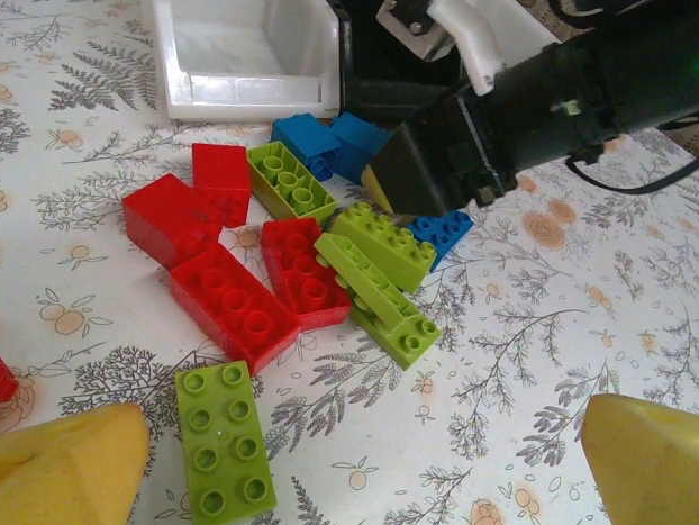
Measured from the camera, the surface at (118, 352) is 208 mm away.
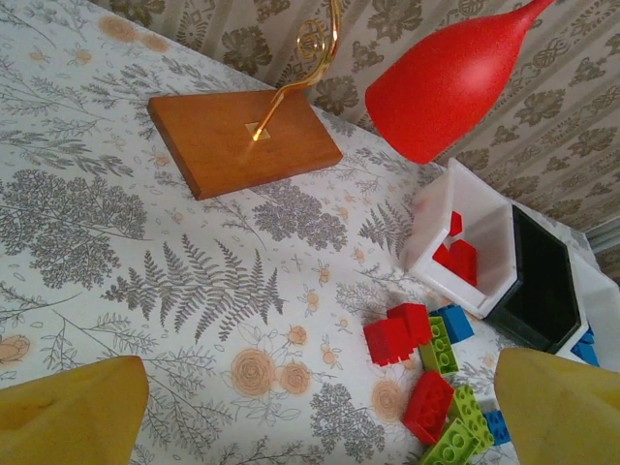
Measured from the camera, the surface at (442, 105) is 267 mm away.
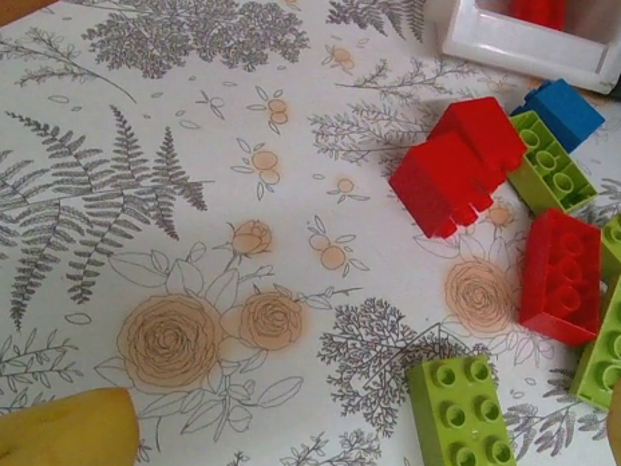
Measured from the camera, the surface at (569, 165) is 285 mm away.
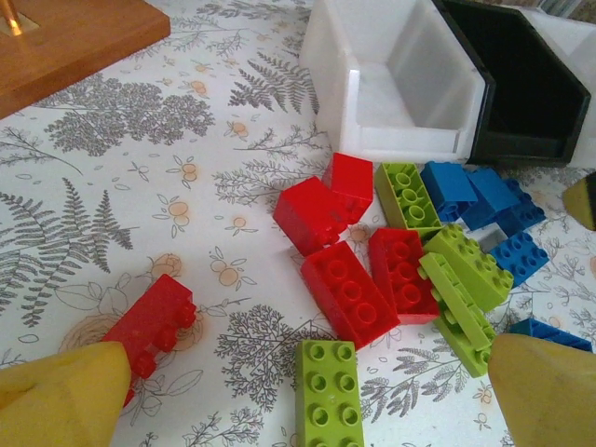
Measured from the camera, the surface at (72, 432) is 74 mm away.
